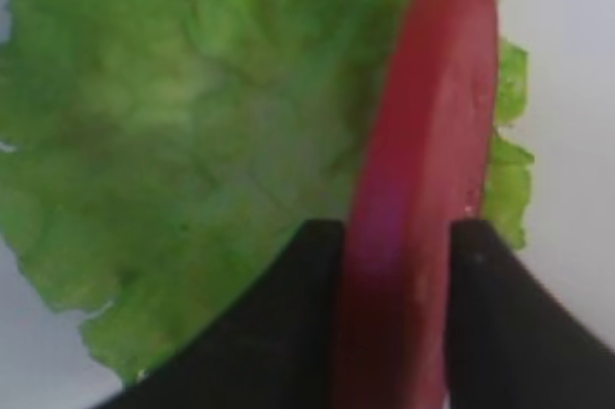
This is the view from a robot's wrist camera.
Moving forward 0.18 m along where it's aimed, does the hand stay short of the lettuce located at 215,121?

No.

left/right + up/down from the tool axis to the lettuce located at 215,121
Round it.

Move the gripper 0.04 m to the left and 0.00 m up.

